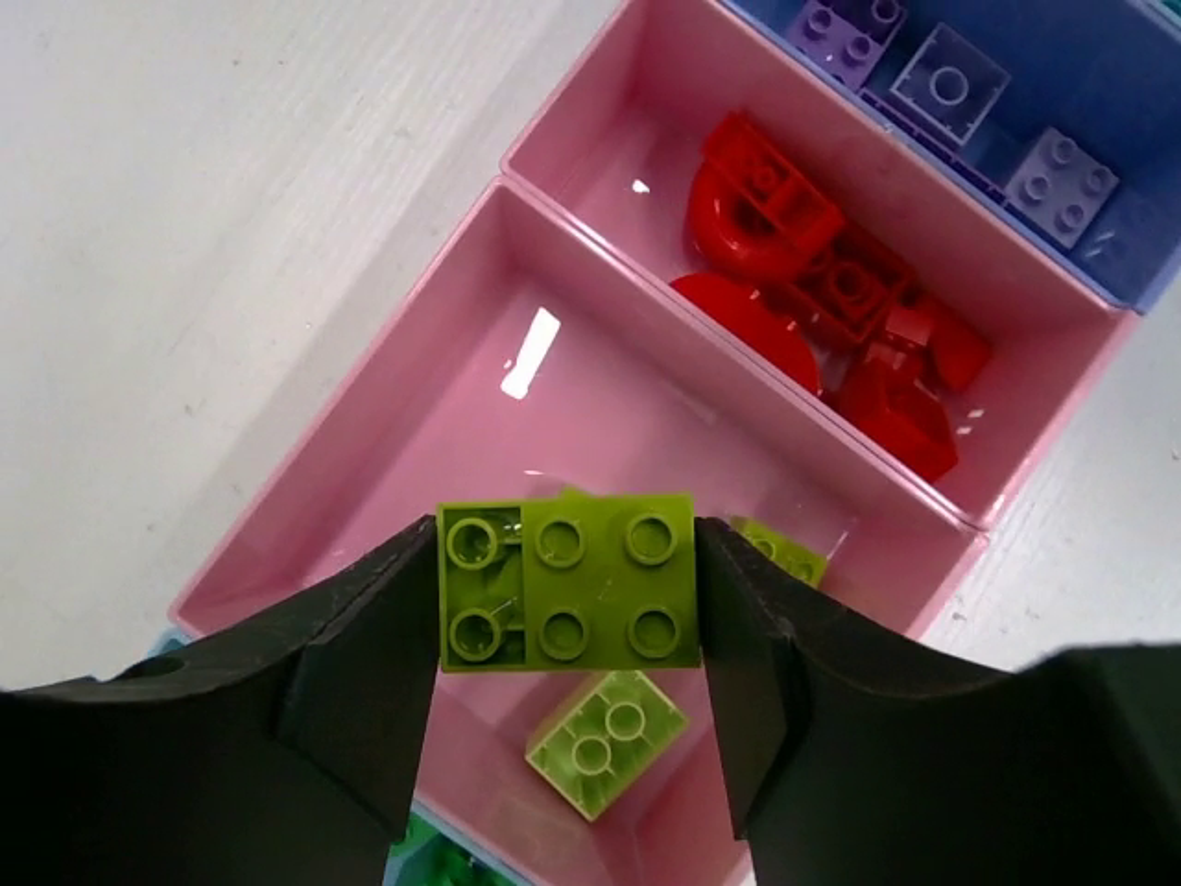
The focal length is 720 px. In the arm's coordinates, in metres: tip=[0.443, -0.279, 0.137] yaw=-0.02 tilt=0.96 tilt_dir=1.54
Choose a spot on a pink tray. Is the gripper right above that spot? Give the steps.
Pink tray: at (543, 360)
Going straight down, the gripper lands at: (567, 531)
Error right in the picture ≈ -0.011 m
Error up in the picture ≈ 0.057 m
Picture right, in the arm's axes = (cos(yaw), sin(yaw)) = (cos(-0.02), sin(-0.02)) = (1.000, -0.020)
Picture up, in the arm's axes = (-sin(yaw), cos(yaw)) = (0.020, 1.000)
Move = error right × picture right + error up × picture up = -0.011 × (1.000, -0.020) + 0.057 × (0.020, 1.000) = (-0.010, 0.057) m
Goal = tip + move = (0.443, -0.279) + (-0.010, 0.057) = (0.433, -0.222) m
Length of the move = √((-0.010)² + 0.057²) = 0.058 m
Lined up (within 0.02 m)? 0.058 ≥ 0.02, so no
